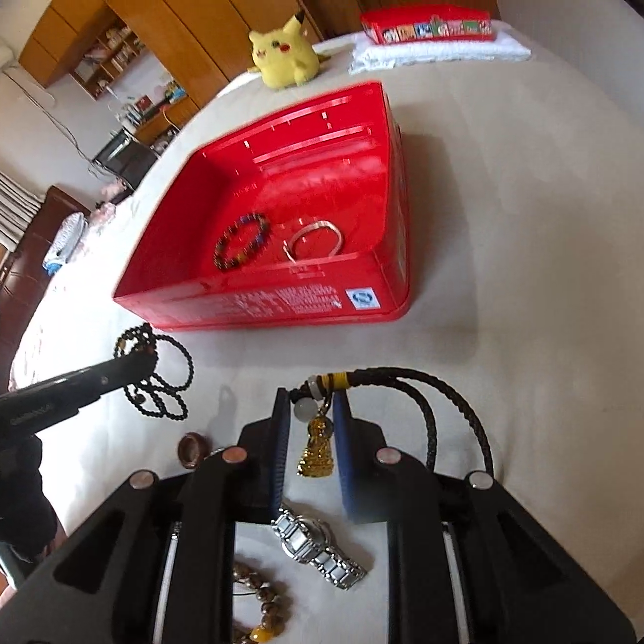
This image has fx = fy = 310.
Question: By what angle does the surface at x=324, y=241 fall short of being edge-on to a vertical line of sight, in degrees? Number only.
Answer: 89

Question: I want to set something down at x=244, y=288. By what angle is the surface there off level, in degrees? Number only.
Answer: 89

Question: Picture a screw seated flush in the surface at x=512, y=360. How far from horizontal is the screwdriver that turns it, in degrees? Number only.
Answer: 90

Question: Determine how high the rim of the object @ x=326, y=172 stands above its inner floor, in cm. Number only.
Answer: 7

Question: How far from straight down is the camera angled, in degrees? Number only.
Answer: 35

